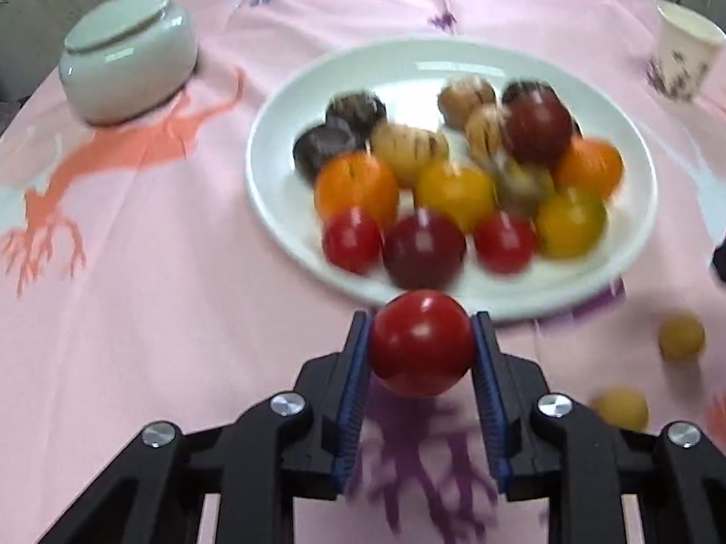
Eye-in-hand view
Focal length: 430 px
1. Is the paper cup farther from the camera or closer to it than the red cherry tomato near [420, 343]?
Farther.
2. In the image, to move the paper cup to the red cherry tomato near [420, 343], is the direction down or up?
Down.
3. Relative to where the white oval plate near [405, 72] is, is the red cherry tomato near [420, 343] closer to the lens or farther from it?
Closer.
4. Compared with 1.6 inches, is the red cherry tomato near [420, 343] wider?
No.
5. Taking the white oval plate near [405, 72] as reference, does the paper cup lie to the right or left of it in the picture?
Right.
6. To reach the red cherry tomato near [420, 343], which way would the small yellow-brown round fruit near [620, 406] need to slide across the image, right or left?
Left.
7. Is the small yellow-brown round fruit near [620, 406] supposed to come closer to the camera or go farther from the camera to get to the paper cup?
Farther.
